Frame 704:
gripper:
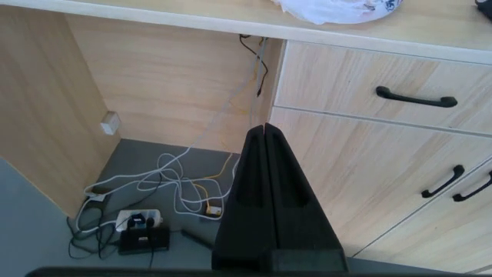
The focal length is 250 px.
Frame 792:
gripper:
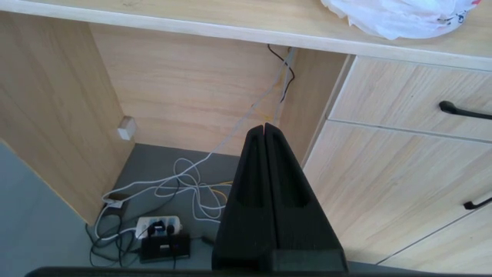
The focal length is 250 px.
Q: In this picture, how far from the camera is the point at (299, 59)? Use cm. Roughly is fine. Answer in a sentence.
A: I'd estimate 79 centimeters.
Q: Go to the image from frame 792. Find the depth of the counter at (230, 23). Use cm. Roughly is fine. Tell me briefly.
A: Roughly 36 centimeters from the viewpoint.
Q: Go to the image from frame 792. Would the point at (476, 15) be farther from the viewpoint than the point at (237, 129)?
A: No
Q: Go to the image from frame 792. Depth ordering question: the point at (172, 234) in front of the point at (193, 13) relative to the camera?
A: No
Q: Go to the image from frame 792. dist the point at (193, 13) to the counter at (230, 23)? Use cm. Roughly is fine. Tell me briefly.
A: Around 6 centimeters, point to point.
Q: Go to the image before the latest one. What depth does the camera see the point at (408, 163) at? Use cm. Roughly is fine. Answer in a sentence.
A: Its depth is about 54 centimeters.
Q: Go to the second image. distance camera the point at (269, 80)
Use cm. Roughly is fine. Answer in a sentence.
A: It's about 97 centimeters away.
